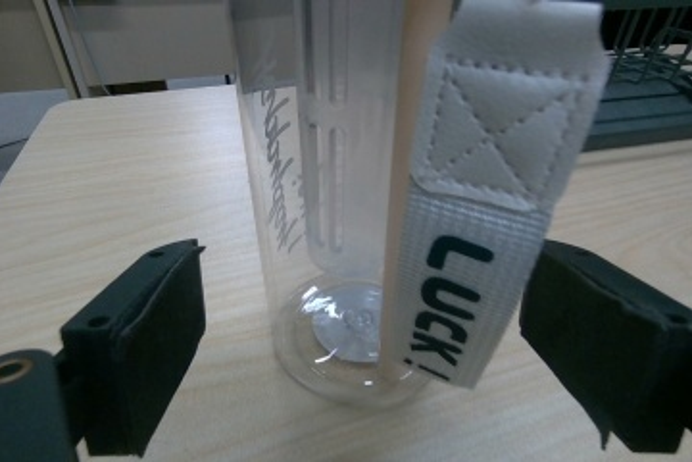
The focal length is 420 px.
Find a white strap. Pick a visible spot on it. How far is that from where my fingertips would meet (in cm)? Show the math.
Where the fingertips would meet: pixel (366, 259), depth ≈ 11.4 cm
White strap: pixel (518, 62), depth ≈ 6.4 cm
Ahead = object depth - fingertip depth = 6.4 - 11.4 = -5.0 cm
Right of the fingertips ≈ 1.9 cm
Down from the fingertips ≈ -3.3 cm
Distance = √(ahead² + right² + down²) = √((-5.0)² + 1.9² + (-3.3)²) = 6.3 cm
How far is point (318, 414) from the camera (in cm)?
15.2
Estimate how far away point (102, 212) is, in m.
0.25
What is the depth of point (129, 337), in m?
0.07
